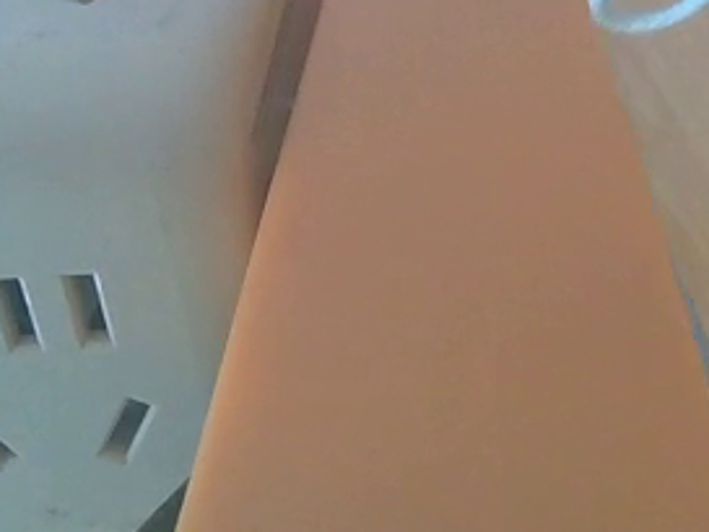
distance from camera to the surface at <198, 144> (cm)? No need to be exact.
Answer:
9cm
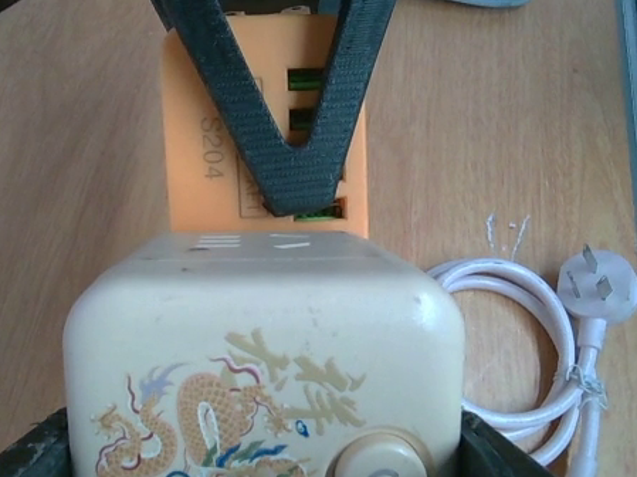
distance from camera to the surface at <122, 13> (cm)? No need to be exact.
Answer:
34cm
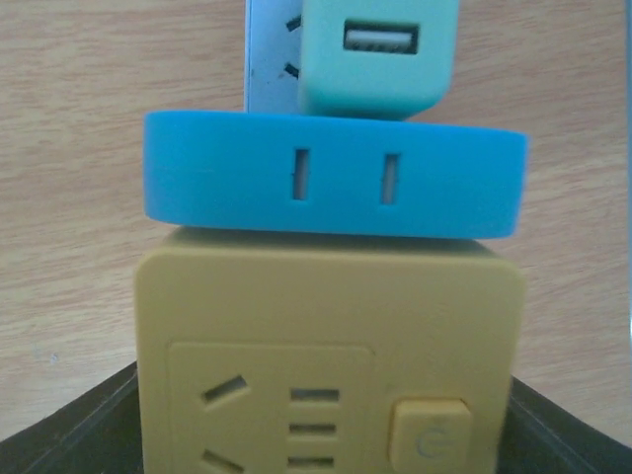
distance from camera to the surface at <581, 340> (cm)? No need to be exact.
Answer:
16cm
